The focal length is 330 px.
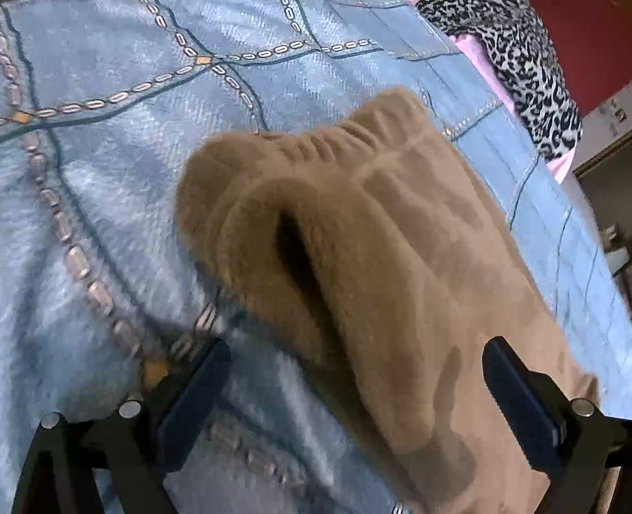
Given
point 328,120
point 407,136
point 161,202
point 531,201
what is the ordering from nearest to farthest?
point 161,202 < point 407,136 < point 328,120 < point 531,201

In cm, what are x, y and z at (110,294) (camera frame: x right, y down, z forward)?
(-7.3, 1.3, 9.7)

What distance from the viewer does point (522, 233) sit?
36.4 centimetres

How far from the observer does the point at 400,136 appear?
0.163 metres

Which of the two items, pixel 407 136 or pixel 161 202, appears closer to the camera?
pixel 161 202

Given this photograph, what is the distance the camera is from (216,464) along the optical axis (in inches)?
3.62

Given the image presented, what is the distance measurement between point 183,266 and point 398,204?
0.316 feet

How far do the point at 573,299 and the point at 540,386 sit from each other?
1.613 feet

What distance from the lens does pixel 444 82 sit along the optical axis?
16.19 inches

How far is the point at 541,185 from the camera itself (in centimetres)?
47.1

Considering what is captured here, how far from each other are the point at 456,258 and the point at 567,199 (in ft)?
1.924

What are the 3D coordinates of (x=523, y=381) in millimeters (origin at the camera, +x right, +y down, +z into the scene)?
(57, 36, 72)

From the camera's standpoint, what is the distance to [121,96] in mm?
131

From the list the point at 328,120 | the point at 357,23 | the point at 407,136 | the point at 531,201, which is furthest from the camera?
the point at 531,201

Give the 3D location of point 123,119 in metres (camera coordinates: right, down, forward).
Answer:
(-0.097, -0.066, 0.128)

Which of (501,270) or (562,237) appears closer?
(501,270)

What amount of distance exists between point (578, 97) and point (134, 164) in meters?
3.721

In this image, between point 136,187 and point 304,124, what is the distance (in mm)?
122

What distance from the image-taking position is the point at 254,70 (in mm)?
194

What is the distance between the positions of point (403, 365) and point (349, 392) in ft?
0.081

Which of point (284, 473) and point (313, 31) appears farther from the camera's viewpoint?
point (313, 31)

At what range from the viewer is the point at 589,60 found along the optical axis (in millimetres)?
1857

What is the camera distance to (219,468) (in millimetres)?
92
